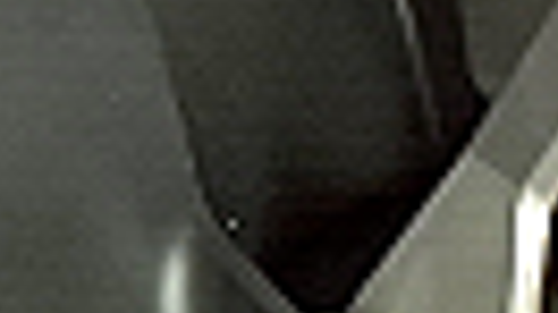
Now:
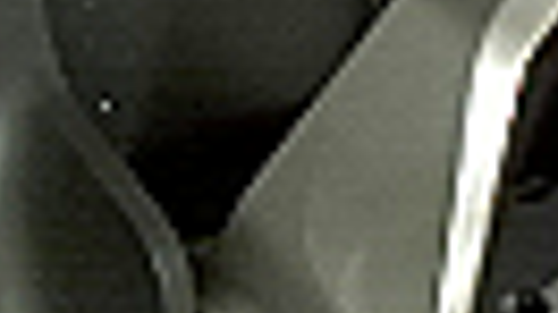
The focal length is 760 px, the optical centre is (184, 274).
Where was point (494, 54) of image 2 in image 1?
[529, 203]
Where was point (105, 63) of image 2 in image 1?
[231, 191]
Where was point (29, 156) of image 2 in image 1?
[195, 277]
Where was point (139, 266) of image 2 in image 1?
out of view
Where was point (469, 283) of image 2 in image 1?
out of view
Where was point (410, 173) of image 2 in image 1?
[478, 280]
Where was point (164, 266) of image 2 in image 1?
out of view
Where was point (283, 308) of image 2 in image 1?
out of view
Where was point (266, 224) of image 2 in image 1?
out of view
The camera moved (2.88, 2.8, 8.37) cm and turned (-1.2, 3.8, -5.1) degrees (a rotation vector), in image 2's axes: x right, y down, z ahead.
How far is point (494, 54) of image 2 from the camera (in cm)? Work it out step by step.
Match in image 1: (529, 203)
Lens distortion: small
Without the rotation = (529, 203) rotated by (1.2, -3.8, 5.1) degrees = (476, 217)
Parallax in y = 217 - 54 = 163 px
Pixels from centre = 217 - 274 = -57 px
Depth = (focal length * move down - pixels from centre * move ahead) / parallax = (760 * 2.8 - (-57) * 8.37) / 163 = (2128 - (-477.09)) / 163 = 2605.09 / 163 = 16.0 cm
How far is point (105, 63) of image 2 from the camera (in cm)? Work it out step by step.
Match in image 1: (231, 191)
Lens distortion: small
Without the rotation = (231, 191) rotated by (1.2, -3.8, 5.1) degrees = (189, 177)
Parallax in y = 177 - 63 = 114 px
Pixels from centre = 177 - 274 = -97 px
Depth = (focal length * move down - pixels from centre * move ahead) / parallax = (760 * 2.8 - (-97) * 8.37) / 114 = (2128 - (-811.89)) / 114 = 2939.89 / 114 = 25.8 cm
